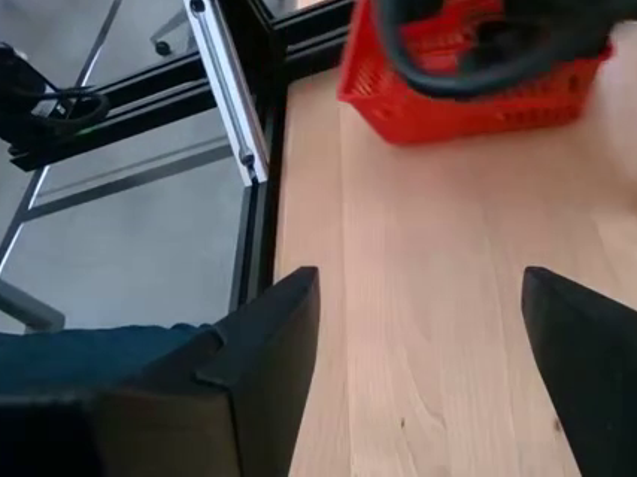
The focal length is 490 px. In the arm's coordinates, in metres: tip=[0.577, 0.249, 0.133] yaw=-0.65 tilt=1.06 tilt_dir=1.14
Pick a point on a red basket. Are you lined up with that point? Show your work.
Red basket: pixel (410, 118)
Where the gripper would land if lowered straight down: (518, 431)
Offset right in the picture ≈ -0.032 m
Offset up in the picture ≈ 0.181 m
Picture right, in the arm's axes = (cos(yaw), sin(yaw)) = (cos(-0.65), sin(-0.65)) = (0.796, -0.605)
Picture up, in the arm's axes = (-sin(yaw), cos(yaw)) = (0.605, 0.796)
Move = offset right × picture right + offset up × picture up = -0.032 × (0.796, -0.605) + 0.181 × (0.605, 0.796) = (0.084, 0.163) m
New position = tip + move = (0.577, 0.249) + (0.084, 0.163) = (0.661, 0.412) m
Distance to move = √(0.084² + 0.163²) = 0.183 m
Lined up (within 0.02 m)? 0.183 ≥ 0.02, so no
